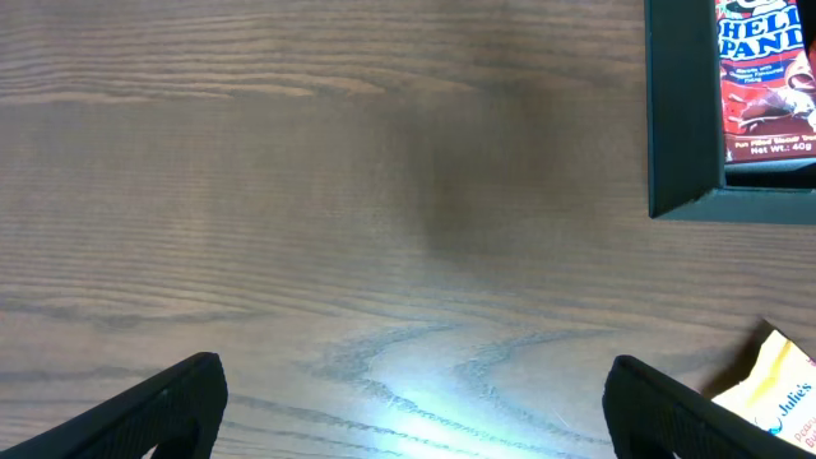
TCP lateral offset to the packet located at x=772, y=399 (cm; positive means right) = +21.8
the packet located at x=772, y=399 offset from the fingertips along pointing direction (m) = 0.107
